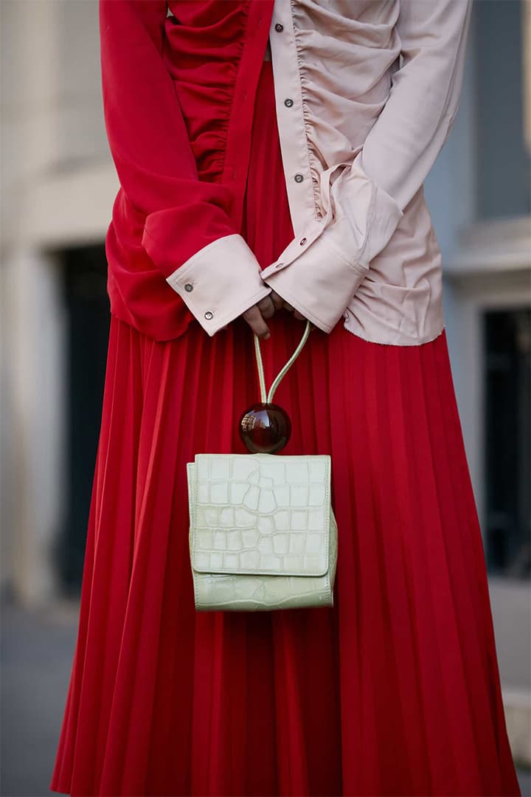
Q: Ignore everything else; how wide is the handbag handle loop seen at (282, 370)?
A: 0.04 m
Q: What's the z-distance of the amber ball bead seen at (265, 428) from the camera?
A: 1.45 m
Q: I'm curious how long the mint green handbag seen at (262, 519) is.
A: 0.29 m
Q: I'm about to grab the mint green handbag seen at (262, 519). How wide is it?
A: 0.15 m
